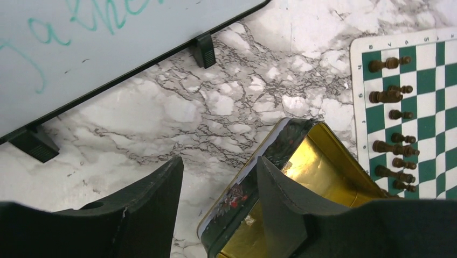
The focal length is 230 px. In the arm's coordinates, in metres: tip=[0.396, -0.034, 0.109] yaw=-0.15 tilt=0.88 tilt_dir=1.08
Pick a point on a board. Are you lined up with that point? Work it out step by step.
Board: pixel (429, 73)
Where the gripper would land if lowered straight down: (187, 145)
Gap right in the image ≈ 0.376 m
Gap up in the image ≈ 0.095 m
Image right, in the arm's axes = (cos(yaw), sin(yaw)) = (cos(-0.15), sin(-0.15)) = (0.989, -0.149)
Image up, in the arm's axes = (-sin(yaw), cos(yaw)) = (0.149, 0.989)
Move = gap right * image right + gap up * image up = 0.376 * (0.989, -0.149) + 0.095 * (0.149, 0.989) = (0.386, 0.038) m
Goal = tip + move = (0.396, -0.034) + (0.386, 0.038) = (0.782, 0.004) m
Distance to move = sqrt(0.386^2 + 0.038^2) = 0.388 m
Lined up (within 0.02 m)? 0.388 >= 0.02, so no
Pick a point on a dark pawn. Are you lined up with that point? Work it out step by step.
Dark pawn: pixel (397, 138)
Where the gripper would land if lowered straight down: (187, 145)
Gap right in the image ≈ 0.306 m
Gap up in the image ≈ -0.003 m
Image right, in the arm's axes = (cos(yaw), sin(yaw)) = (cos(-0.15), sin(-0.15)) = (0.989, -0.149)
Image up, in the arm's axes = (-sin(yaw), cos(yaw)) = (0.149, 0.989)
Move = gap right * image right + gap up * image up = 0.306 * (0.989, -0.149) + (-0.003) * (0.149, 0.989) = (0.302, -0.049) m
Goal = tip + move = (0.396, -0.034) + (0.302, -0.049) = (0.698, -0.083) m
Distance to move = sqrt(0.302^2 + (-0.049)^2) = 0.306 m
Lined up (within 0.02 m)? 0.306 >= 0.02, so no
